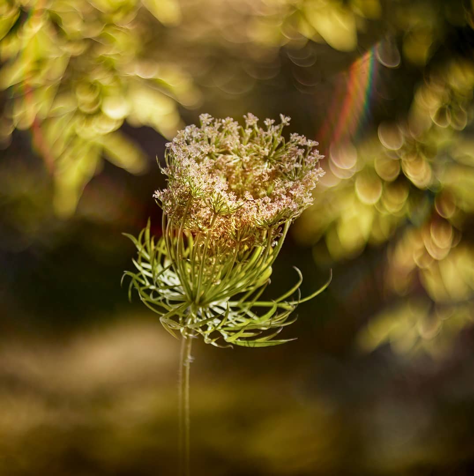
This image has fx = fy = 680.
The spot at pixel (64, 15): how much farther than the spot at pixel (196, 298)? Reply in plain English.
Along the optical axis, the spot at pixel (64, 15) is offset behind the spot at pixel (196, 298) by 56 mm.
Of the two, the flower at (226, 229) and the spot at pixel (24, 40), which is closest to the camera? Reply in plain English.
Measured from the camera, the closer of the flower at (226, 229) and the spot at pixel (24, 40) is the flower at (226, 229).
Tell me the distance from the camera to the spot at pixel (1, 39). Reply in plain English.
The camera is separated from the spot at pixel (1, 39) by 206 mm.
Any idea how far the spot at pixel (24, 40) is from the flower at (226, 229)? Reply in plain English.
The straight-line distance between the spot at pixel (24, 40) and the flower at (226, 229) is 99 mm.
